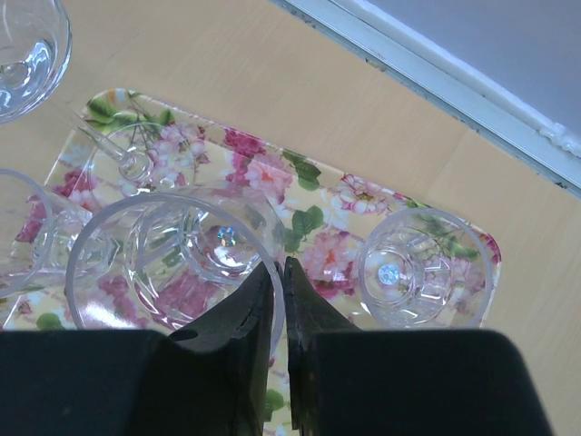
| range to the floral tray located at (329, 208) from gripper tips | 104 millimetres |
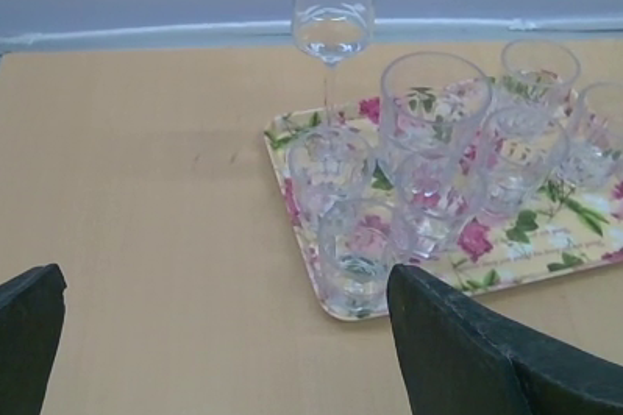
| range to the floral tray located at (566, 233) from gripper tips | 426 millimetres |
